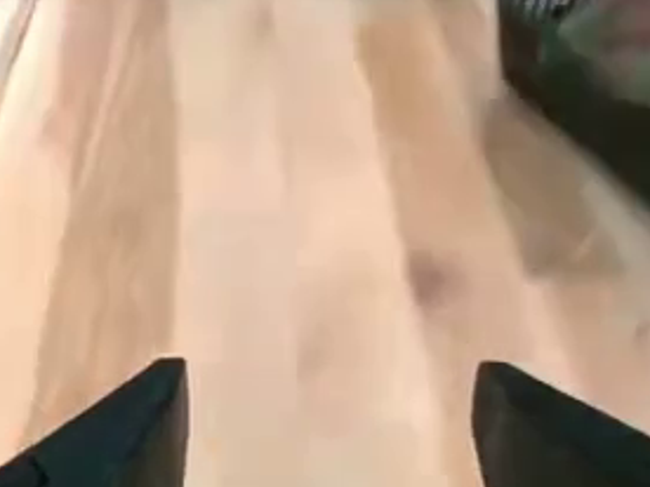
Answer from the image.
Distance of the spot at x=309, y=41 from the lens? about 0.404 m
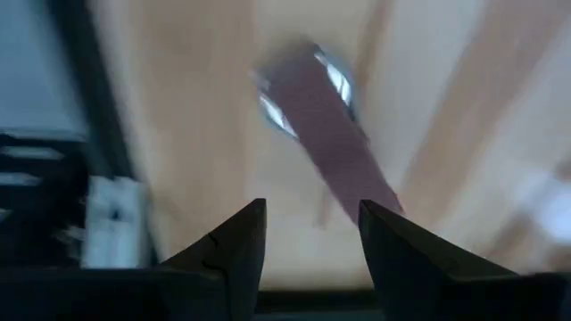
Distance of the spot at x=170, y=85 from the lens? about 0.123 m
